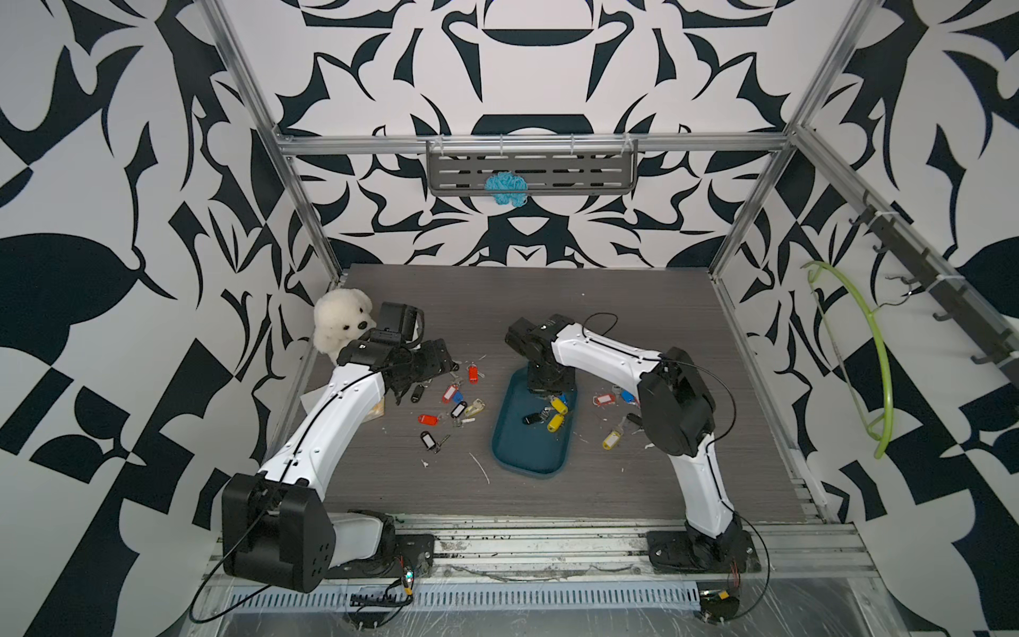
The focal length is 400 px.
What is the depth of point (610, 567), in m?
0.747
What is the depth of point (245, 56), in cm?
80.7
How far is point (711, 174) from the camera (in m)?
1.031
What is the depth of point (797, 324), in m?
0.932
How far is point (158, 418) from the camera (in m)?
0.639
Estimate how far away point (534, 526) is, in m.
0.800
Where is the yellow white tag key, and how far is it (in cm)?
(612, 439), 89.7 cm
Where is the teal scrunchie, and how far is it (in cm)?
(501, 181), 92.3 cm
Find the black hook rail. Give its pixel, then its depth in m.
(999, 349), 0.512 m
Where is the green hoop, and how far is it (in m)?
(883, 427), 0.652 m
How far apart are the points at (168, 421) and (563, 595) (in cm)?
73.4
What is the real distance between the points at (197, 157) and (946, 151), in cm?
123.9
